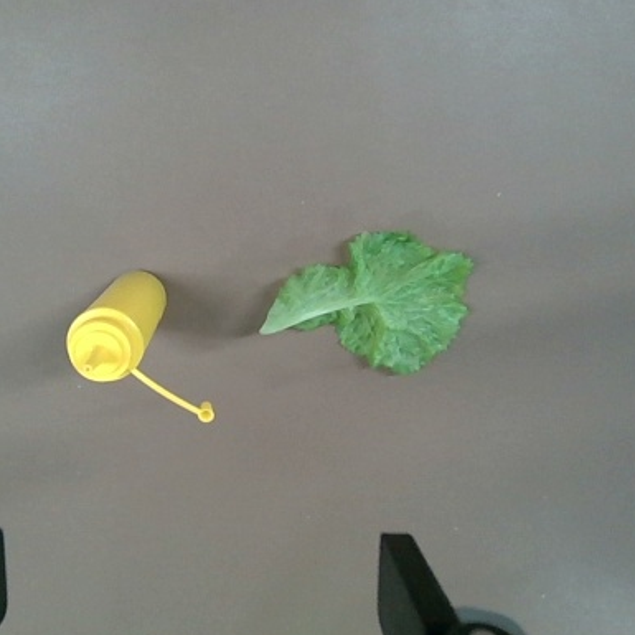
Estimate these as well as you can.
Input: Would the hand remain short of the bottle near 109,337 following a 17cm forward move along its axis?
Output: Yes
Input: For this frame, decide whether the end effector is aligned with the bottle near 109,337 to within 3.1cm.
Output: No
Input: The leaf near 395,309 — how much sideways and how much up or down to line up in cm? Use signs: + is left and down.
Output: -13.8, -2.5
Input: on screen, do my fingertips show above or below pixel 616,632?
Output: Above
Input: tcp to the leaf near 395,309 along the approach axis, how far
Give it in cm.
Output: 34.9
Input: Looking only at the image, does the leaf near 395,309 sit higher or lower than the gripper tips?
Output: Higher
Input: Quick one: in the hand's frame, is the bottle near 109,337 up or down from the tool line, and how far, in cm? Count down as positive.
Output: -2.2
